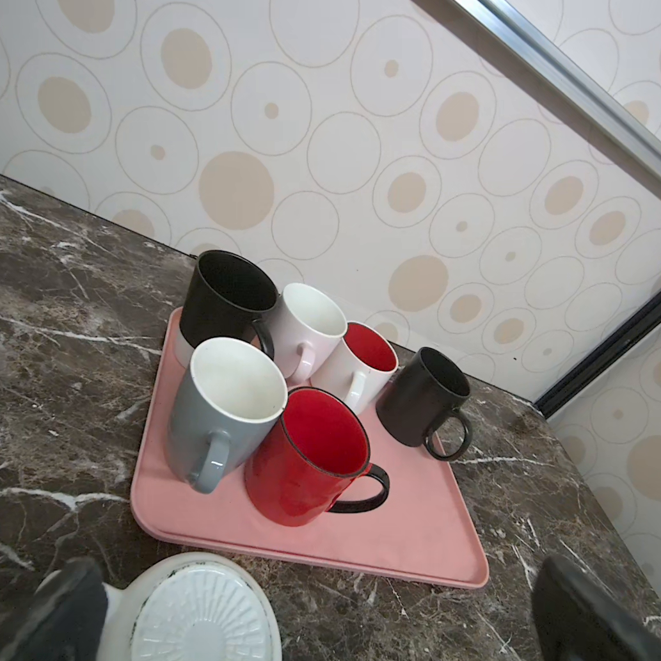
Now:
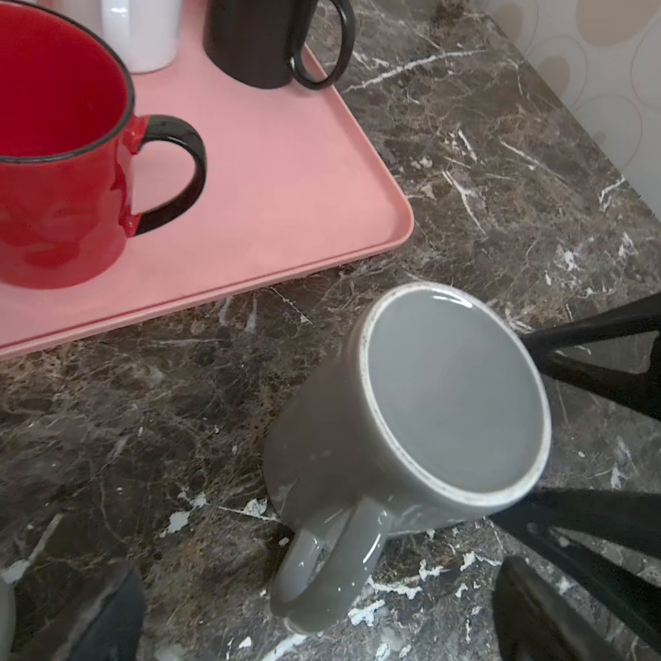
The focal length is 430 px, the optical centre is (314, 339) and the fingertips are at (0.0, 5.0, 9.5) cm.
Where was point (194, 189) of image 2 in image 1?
[374, 504]
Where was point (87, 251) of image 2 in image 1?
[308, 513]
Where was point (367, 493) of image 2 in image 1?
out of view
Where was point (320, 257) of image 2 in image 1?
[421, 572]
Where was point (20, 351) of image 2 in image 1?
[253, 553]
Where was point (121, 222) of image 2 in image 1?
[328, 505]
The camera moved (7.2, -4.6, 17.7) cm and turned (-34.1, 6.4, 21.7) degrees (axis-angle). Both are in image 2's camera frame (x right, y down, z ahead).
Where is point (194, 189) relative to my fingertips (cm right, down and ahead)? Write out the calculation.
Same point in image 1: (374, 504)
Lens distortion: small
Corrected for the turn = (374, 504) rotated by (34.1, -6.4, -21.7) degrees = (330, 221)
Parallax in x = 330 - 194 = 136 px
Pixels from centre = 330 - 314 = 16 px
Depth = (focal length · move right - pixels from centre · move ahead) / parallax = (430 · 7.2 - 16 · 17.7) / 136 = (3096 - 283.2) / 136 = 2812.8 / 136 = 20.7 cm
Right of the camera ≈ -5.8 cm
Down from the camera ≈ -6.8 cm
Offset = (right, down, depth) - fingertips = (-5.8, -6.8, 20.7) - (0.0, 5.0, 9.5) = (-5.8, -11.8, 11.2) cm
Between the fingers? no
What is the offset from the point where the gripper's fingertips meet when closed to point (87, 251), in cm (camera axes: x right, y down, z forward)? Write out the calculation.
Same point in image 1: (308, 513)
Lens distortion: small
Corrected for the turn = (308, 513) rotated by (34.1, -6.4, -21.7) degrees = (275, 252)
Parallax in x = 275 - 87 = 188 px
Pixels from centre = 275 - 314 = -39 px
Depth = (focal length · move right - pixels from centre · move ahead) / parallax = (430 · 7.2 - (-39) · 17.7) / 188 = (3096 - (-690.3)) / 188 = 3786.3 / 188 = 20.1 cm
Right of the camera ≈ -10.6 cm
Down from the camera ≈ -3.9 cm
Offset = (right, down, depth) - fingertips = (-10.6, -3.9, 20.1) - (0.0, 5.0, 9.5) = (-10.6, -8.9, 10.6) cm
Between the fingers? no
